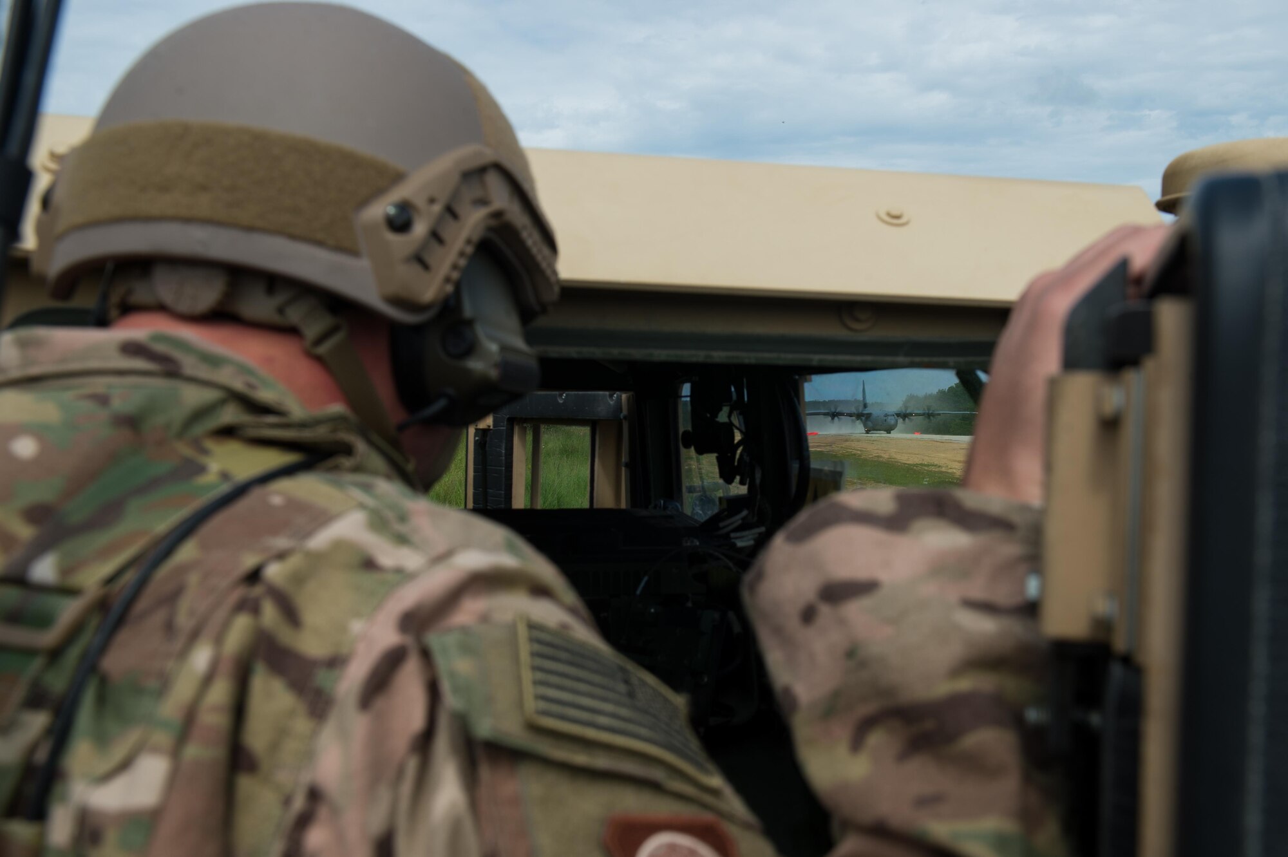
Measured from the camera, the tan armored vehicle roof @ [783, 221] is 2.10 m away.
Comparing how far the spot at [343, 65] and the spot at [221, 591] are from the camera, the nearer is the spot at [221, 591].
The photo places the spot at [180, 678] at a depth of 1.34 m.
